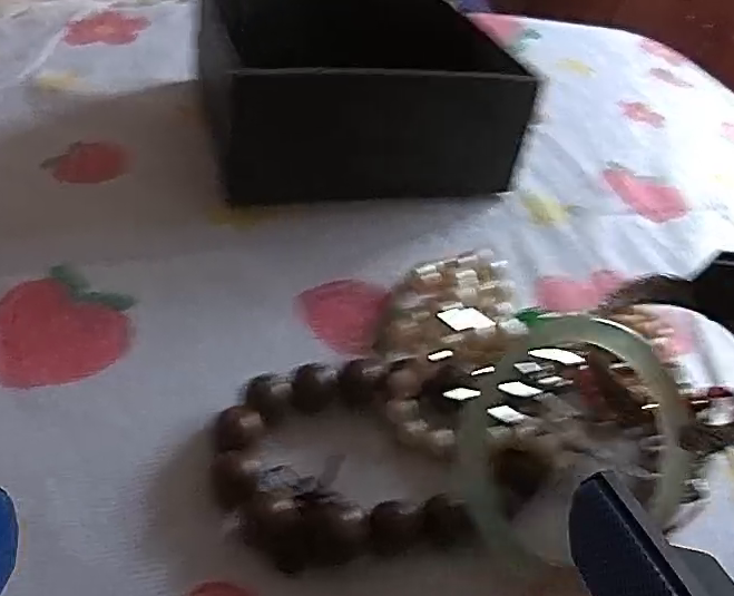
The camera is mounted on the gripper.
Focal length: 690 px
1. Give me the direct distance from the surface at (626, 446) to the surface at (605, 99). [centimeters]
approx. 29.5 cm
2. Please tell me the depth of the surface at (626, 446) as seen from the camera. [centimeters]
approx. 18.6 cm
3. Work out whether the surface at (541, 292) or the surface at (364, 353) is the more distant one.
the surface at (541, 292)
